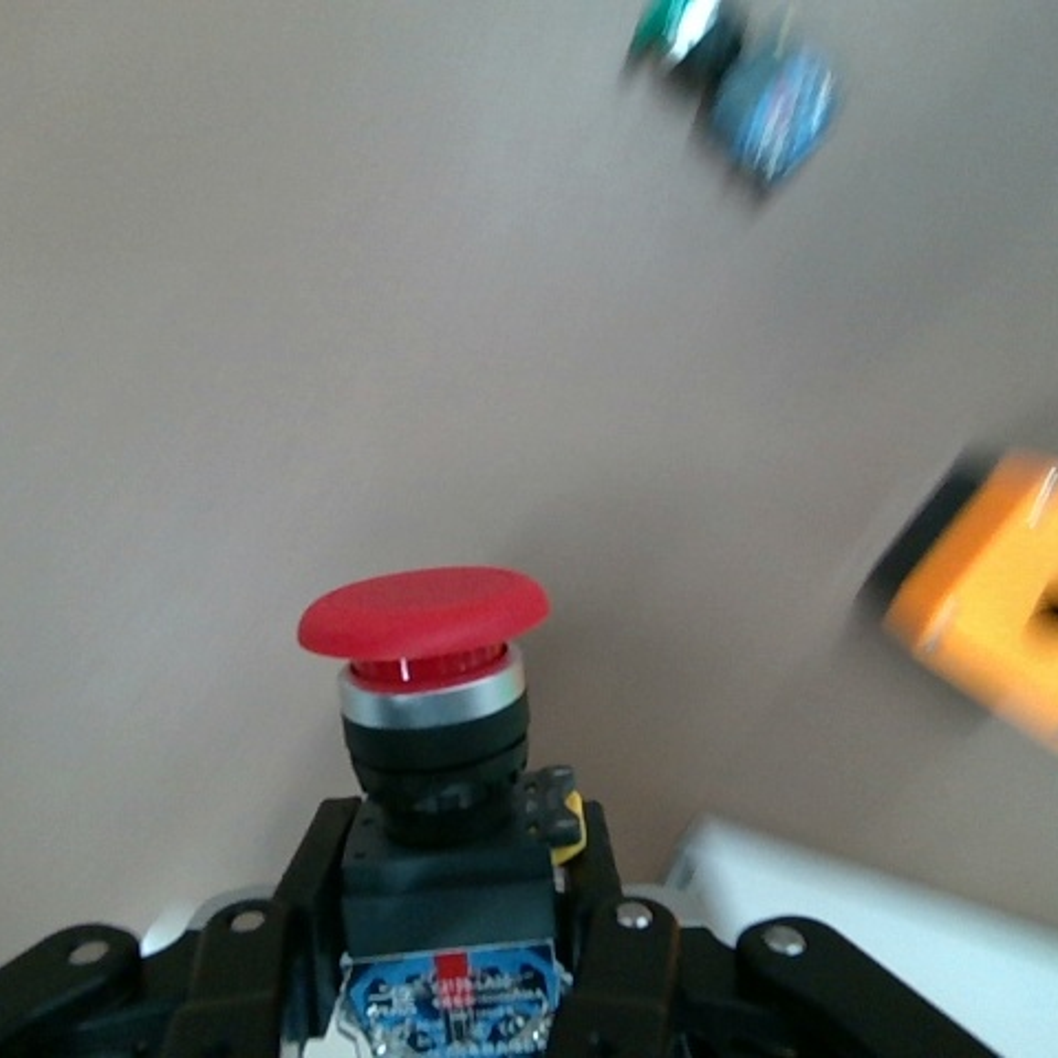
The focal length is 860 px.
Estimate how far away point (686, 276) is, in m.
0.350
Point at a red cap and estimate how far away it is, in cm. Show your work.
Position in the image: (424, 618)
Opposite edges: (303, 645), (548, 612)
Size in pixels = sqrt((548 - 303)^2 + (645 - 612)^2) = 247 px
Physical size ≈ 4.0 cm
Depth = focal length * physical size / size in pixels = 860 * 4.0 / 247 = 13.9 cm
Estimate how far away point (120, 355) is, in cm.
36.3
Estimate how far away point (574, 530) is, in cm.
37.6
